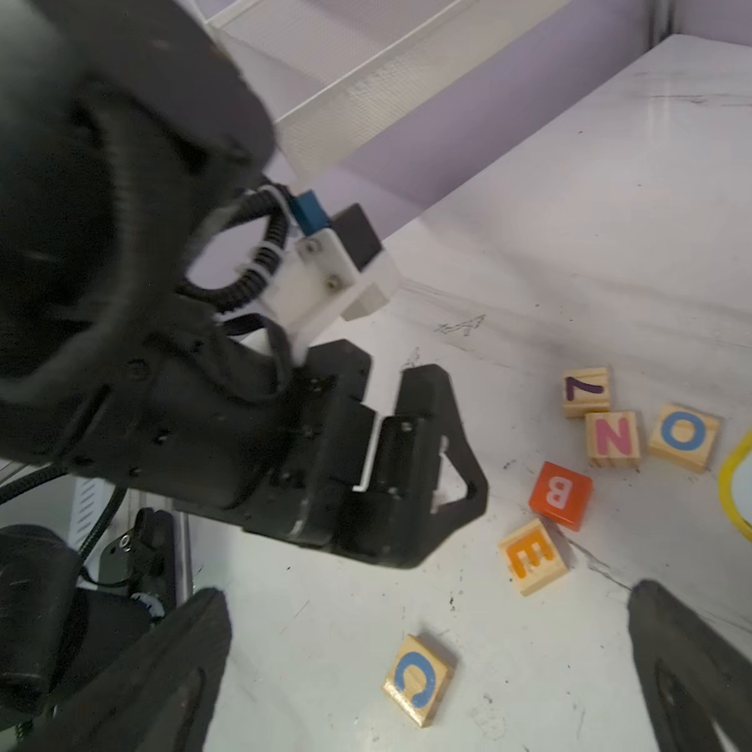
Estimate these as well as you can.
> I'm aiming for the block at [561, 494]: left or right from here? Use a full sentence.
In the photo, the block at [561, 494] is found to the right of the gripper.
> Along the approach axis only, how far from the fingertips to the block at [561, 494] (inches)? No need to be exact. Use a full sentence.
The approach depth from the fingertips to the block at [561, 494] is about 5 in.
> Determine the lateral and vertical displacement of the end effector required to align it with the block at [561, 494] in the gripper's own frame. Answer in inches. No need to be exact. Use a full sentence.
To line the gripper up with the block at [561, 494] in its own frame, it should move 3 in right and 4 in down.
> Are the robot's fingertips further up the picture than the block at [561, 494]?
No.
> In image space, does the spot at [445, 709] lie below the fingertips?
Yes.
